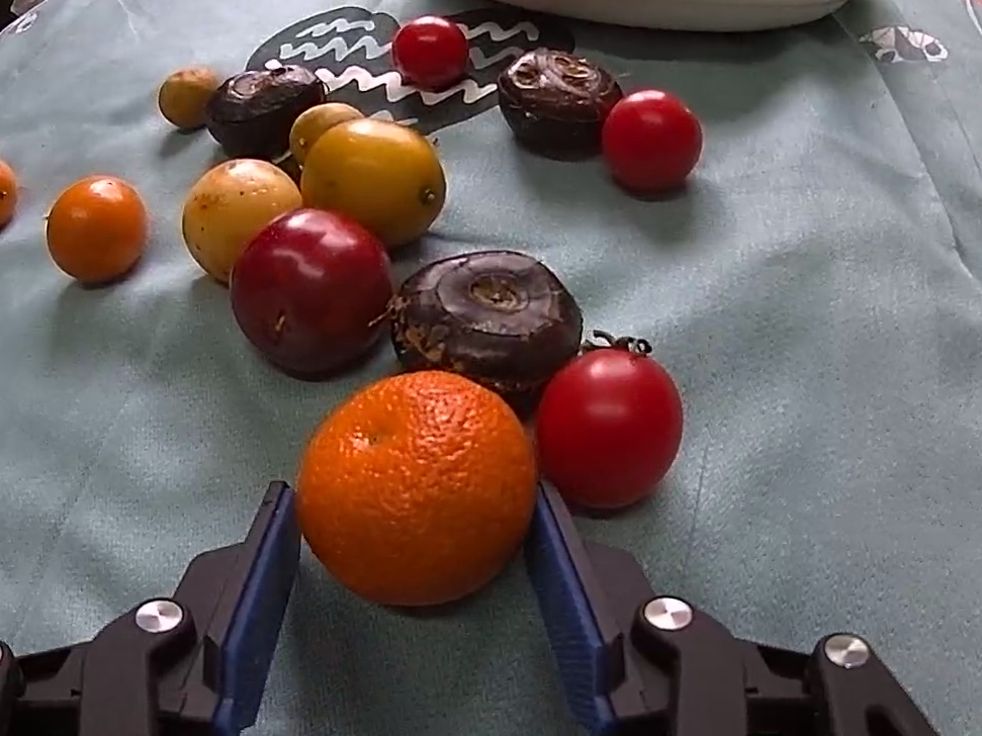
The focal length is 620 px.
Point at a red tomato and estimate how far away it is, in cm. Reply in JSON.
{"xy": [611, 412], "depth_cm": 11.1}
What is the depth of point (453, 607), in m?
0.114
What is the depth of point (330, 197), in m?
0.163
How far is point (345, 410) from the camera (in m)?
0.115
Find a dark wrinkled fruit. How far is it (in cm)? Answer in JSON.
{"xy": [560, 98], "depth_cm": 18.0}
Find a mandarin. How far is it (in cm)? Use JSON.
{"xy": [420, 472], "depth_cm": 10.0}
